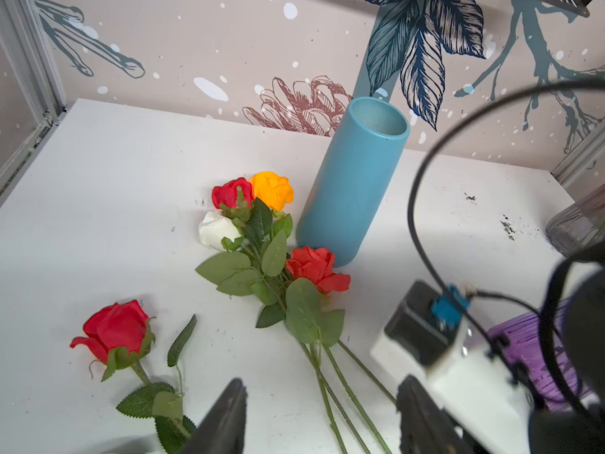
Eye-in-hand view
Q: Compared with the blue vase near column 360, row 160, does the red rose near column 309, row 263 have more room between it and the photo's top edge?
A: yes
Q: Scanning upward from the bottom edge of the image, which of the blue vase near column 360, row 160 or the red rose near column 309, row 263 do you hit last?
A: the blue vase
